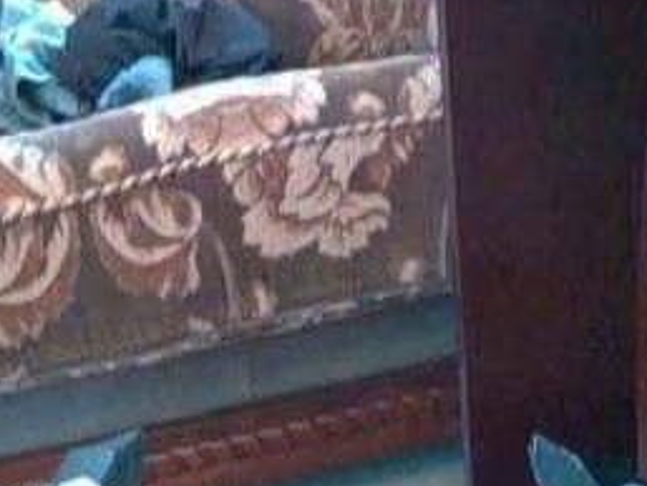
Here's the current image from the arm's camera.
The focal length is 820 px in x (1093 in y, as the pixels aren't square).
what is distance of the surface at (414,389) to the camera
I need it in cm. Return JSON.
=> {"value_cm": 115.3}
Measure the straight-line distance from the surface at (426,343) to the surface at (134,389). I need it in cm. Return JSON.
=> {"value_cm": 39.8}
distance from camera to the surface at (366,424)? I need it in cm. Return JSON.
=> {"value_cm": 114.4}
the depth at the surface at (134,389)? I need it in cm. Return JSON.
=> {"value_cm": 108.2}
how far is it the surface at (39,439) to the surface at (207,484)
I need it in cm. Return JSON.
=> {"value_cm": 23.0}
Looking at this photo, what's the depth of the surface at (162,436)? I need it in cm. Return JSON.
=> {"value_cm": 110.1}
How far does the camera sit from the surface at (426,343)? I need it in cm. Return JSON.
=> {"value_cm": 114.3}
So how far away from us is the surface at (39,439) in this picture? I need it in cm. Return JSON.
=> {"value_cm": 108.5}
